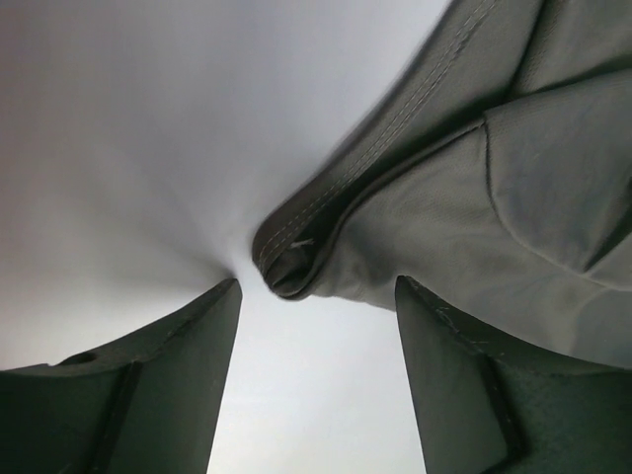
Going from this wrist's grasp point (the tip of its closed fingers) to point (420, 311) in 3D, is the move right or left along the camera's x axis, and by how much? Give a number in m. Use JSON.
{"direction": "right", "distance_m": 0.032}

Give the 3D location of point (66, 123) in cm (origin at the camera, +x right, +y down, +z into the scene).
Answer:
(-6.8, -3.0, 10.3)

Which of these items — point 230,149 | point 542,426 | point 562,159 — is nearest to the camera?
point 542,426

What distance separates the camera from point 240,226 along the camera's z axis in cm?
13.9

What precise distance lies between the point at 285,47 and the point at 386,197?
0.206ft

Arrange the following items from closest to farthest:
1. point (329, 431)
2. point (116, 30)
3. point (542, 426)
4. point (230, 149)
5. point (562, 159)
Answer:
point (542, 426)
point (116, 30)
point (230, 149)
point (562, 159)
point (329, 431)

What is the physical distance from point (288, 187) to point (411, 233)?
0.06 meters

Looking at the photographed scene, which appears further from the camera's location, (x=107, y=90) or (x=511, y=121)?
(x=511, y=121)

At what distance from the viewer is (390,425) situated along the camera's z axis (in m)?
0.29

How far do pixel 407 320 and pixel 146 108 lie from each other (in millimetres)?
104

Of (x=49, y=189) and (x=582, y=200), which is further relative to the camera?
(x=582, y=200)

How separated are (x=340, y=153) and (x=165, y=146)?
0.06m

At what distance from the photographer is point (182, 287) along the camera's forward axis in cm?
14.6

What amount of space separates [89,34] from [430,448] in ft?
0.46

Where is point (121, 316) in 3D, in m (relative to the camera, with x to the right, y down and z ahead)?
(-0.073, 0.030, 0.143)

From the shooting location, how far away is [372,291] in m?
0.17

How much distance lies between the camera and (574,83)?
5.89 inches

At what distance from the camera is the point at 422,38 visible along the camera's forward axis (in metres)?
0.12

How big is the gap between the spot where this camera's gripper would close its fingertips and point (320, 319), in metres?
0.04

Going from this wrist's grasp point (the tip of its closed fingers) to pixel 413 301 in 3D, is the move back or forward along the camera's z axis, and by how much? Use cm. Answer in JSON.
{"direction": "back", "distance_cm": 2.7}

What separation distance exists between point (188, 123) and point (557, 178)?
16.1cm

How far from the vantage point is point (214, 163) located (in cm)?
12.3

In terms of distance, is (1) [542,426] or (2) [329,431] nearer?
(1) [542,426]

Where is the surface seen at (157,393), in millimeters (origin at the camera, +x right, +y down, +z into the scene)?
(-32, 31, 75)

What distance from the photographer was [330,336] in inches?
7.57

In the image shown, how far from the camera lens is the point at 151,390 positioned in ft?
0.24

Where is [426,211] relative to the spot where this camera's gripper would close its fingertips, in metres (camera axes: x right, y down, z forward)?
(0.046, -0.028, 0.007)
